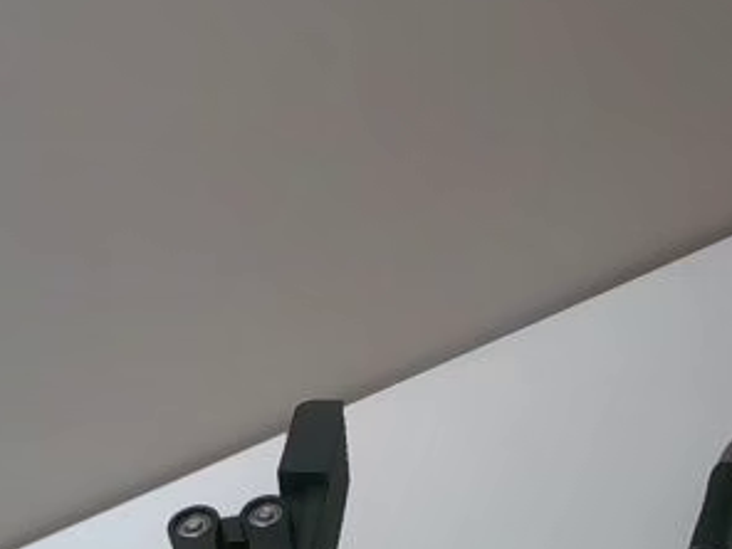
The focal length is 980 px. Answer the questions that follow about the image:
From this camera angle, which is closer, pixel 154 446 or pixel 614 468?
pixel 614 468

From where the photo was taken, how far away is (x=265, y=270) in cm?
40.6

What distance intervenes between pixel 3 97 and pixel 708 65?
0.961 ft

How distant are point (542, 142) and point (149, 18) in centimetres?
16.9

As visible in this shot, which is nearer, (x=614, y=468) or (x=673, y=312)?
(x=614, y=468)

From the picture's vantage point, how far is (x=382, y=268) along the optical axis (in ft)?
1.38

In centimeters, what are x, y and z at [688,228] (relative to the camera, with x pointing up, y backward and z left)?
(2.2, -45.8, -15.7)

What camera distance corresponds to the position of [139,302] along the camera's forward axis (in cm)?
39.6

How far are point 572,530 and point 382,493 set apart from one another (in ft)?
0.26

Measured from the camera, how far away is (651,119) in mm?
430

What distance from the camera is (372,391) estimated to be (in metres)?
0.44

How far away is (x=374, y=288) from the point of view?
16.63 inches

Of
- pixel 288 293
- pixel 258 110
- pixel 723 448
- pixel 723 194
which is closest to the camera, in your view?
pixel 723 448

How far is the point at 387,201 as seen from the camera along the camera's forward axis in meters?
0.41

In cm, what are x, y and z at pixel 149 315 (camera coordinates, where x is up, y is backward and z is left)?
(-1.6, -39.9, 8.3)

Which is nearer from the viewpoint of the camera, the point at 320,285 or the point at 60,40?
the point at 60,40

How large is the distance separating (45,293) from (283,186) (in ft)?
0.32

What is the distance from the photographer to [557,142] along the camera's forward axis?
42.2 centimetres

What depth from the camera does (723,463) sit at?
1.014 ft

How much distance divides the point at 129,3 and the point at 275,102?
0.206 feet

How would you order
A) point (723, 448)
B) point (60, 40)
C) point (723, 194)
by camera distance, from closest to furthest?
point (723, 448), point (60, 40), point (723, 194)

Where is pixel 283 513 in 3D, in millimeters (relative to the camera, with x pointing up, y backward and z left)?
(-38, -162, 13)

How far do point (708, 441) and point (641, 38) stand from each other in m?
0.18
